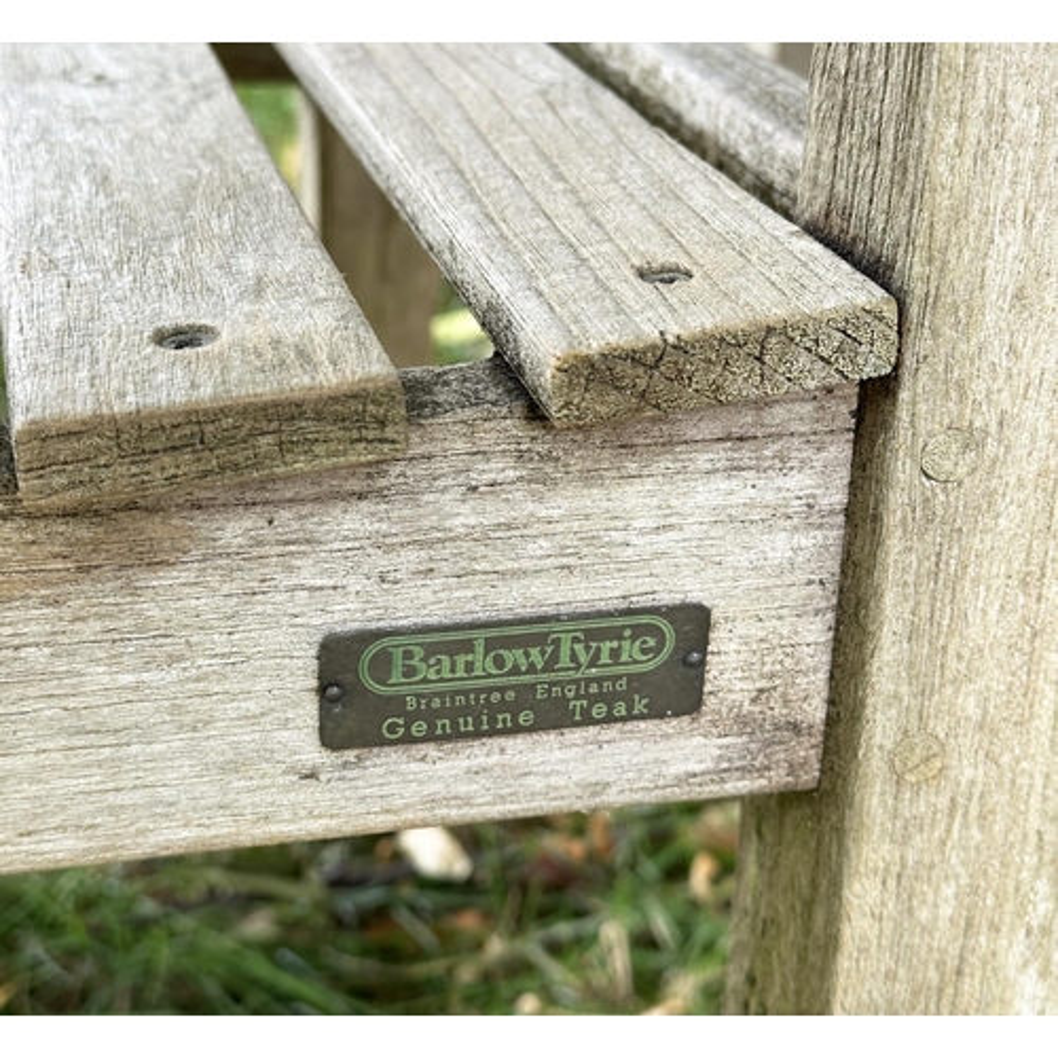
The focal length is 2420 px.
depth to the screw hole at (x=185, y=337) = 39 centimetres
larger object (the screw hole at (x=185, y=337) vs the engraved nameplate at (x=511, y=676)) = The engraved nameplate
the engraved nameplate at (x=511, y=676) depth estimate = 42 centimetres
